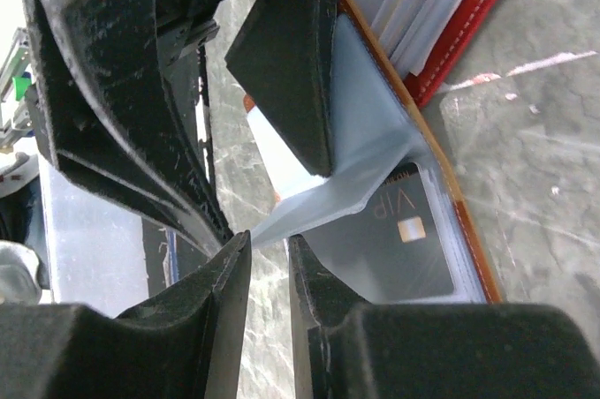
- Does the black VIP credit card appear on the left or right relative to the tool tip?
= right
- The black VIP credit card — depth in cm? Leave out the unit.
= 17.9
